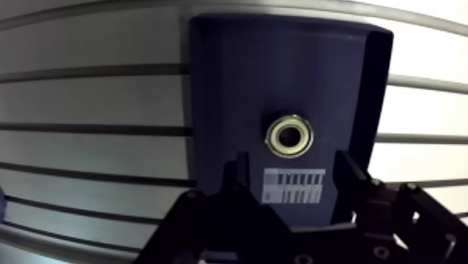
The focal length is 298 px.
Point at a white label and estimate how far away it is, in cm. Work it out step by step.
Pixel: (295, 186)
Edge pixels: (263, 186), (322, 187)
Apparent span = √((322 - 263)² + (187 - 186)²) = 59 px
Real span ≈ 5.1 cm
Distance from the camera = focal length · real span / apparent span = 298 · 5.1 / 59 = 25.8 cm
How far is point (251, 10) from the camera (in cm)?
18.8
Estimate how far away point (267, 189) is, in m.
0.243
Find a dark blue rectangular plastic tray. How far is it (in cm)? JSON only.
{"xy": [224, 77], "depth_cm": 20.2}
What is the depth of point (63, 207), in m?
0.282
